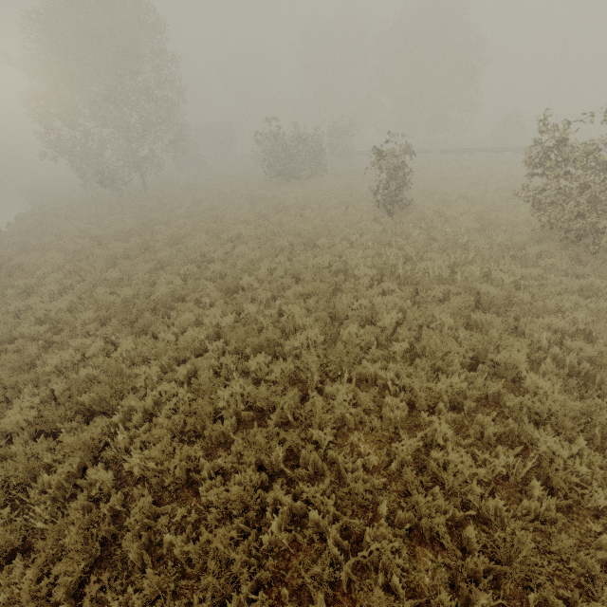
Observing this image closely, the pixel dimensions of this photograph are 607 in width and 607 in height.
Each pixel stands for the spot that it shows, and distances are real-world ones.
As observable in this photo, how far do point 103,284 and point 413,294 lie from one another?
34.3 ft

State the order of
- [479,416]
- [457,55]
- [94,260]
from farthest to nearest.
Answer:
1. [457,55]
2. [94,260]
3. [479,416]

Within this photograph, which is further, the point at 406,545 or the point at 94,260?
the point at 94,260

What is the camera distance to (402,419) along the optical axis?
503 cm

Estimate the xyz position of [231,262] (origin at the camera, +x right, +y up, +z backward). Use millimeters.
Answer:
(-2658, 1531, -11266)

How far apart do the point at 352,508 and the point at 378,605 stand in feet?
3.19

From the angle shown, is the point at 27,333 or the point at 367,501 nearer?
the point at 367,501

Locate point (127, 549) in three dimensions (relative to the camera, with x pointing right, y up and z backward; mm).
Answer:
(-2185, -3057, -3770)

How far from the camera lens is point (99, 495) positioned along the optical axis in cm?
446

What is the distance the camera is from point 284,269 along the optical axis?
1057cm

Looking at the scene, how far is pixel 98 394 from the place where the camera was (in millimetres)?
5941

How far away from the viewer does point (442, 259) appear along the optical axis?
8.95 meters

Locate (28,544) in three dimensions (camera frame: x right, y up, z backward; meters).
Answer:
(-3.73, -3.28, -4.12)

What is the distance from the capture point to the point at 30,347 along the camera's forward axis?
24.0ft

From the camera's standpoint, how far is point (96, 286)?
10242 mm

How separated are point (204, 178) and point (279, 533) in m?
31.8

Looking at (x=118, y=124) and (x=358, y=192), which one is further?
(x=118, y=124)

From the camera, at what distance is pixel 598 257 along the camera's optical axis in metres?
8.71

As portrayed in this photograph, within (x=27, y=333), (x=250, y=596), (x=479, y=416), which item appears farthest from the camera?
(x=27, y=333)

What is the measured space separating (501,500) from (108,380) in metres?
6.83

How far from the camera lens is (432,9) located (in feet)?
104
